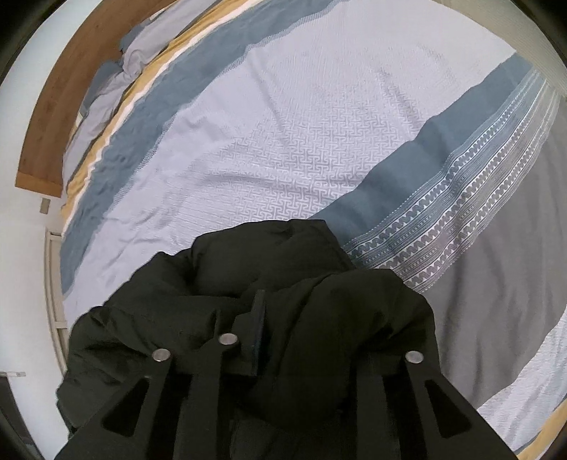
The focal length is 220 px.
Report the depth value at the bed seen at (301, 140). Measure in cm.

22 cm

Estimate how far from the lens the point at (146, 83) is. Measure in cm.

51 cm

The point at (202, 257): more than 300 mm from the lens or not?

No

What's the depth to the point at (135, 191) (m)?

0.37 m

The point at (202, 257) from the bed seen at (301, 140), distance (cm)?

15 cm

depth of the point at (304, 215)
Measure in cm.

20 cm

